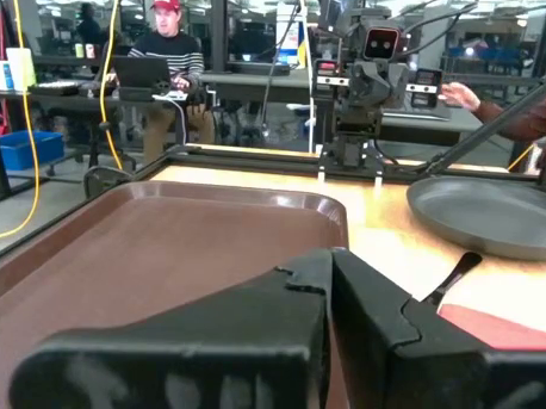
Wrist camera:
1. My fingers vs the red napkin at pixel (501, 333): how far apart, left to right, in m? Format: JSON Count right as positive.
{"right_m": 0.182}
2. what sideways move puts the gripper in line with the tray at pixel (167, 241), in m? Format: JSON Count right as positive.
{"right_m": -0.160}
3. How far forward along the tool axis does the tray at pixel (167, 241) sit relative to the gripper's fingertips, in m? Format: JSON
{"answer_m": 0.349}
